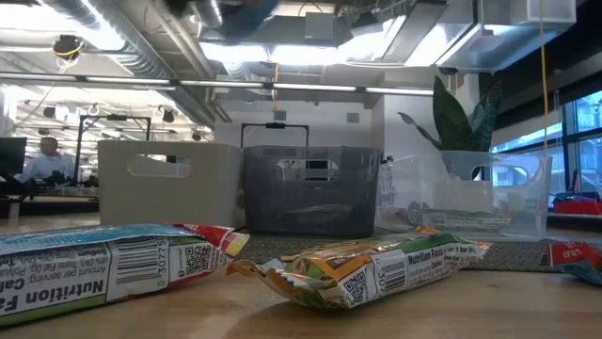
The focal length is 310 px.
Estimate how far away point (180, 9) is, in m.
0.256
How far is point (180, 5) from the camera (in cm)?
25.0
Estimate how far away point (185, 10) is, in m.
0.262
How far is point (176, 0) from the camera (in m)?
0.246
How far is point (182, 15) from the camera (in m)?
0.267
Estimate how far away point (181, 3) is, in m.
0.250
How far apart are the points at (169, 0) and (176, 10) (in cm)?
1.8
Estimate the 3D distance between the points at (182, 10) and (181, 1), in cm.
0.8
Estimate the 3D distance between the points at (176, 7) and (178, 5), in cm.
0.5
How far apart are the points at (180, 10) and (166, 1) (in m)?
0.012
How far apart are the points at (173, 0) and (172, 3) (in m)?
0.004
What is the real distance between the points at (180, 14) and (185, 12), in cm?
0.7
